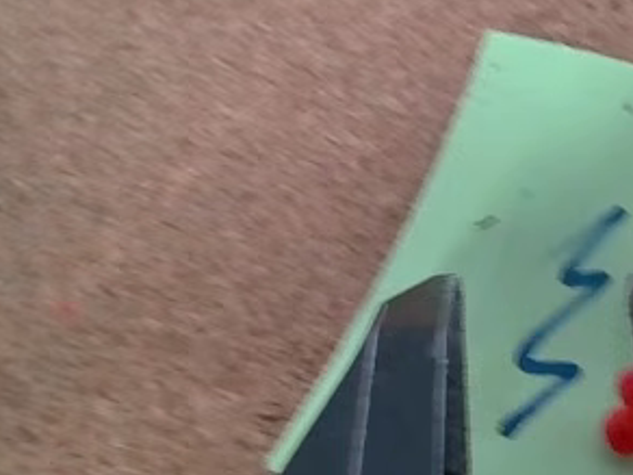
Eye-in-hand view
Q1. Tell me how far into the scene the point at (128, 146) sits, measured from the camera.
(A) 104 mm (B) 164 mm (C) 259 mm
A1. (B)

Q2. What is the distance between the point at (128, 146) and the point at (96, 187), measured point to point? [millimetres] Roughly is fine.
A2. 10 mm.

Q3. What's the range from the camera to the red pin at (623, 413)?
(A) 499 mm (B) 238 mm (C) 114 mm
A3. (C)

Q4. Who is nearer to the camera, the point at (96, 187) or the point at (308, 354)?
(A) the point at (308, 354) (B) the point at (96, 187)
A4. (A)

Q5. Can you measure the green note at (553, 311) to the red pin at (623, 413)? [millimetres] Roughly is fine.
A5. 19 mm.

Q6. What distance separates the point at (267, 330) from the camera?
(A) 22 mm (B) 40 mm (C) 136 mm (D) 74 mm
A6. (C)

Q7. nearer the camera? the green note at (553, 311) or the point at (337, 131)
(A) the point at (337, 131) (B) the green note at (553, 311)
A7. (B)

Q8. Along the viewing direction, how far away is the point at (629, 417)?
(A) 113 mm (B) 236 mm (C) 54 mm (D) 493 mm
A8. (A)

